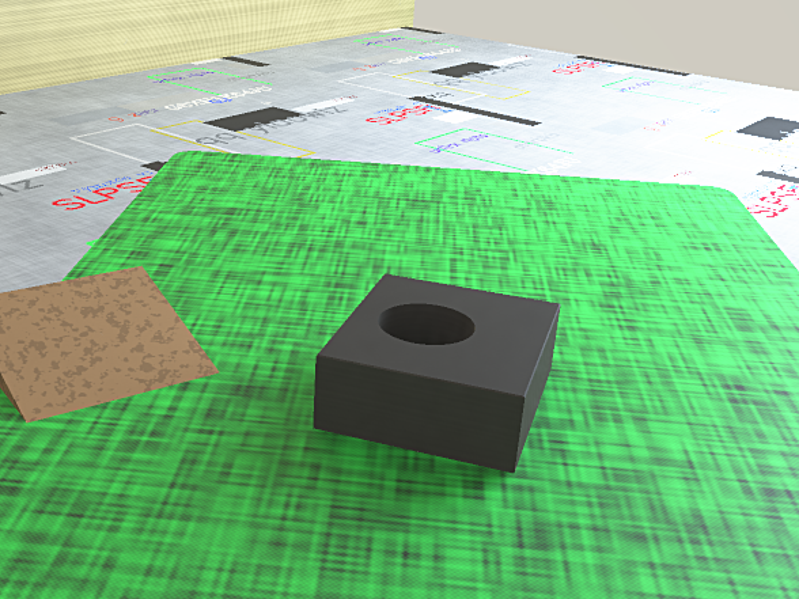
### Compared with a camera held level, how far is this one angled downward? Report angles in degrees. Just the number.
24

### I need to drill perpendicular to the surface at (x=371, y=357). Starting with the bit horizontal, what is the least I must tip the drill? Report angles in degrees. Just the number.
89

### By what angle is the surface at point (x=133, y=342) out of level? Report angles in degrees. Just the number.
15

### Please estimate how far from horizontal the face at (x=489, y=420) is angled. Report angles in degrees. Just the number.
90

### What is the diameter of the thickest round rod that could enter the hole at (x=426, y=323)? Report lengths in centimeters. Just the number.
4

